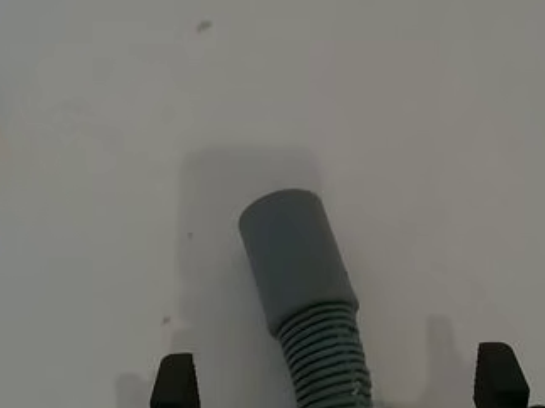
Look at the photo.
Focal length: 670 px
Report the depth value at the spot at pixel x=420, y=228. Report lengths in cm.
=> 25.5
If I'm looking through this camera, how far away is the spot at pixel x=112, y=199? Report lengths in cm.
=> 25.7
If I'm looking through this camera, how far away is the spot at pixel x=294, y=230? Report lengths in cm.
=> 20.6
How far does the spot at pixel x=156, y=51 lie from the point of view of this shot? Report lengths in cm.
=> 28.6
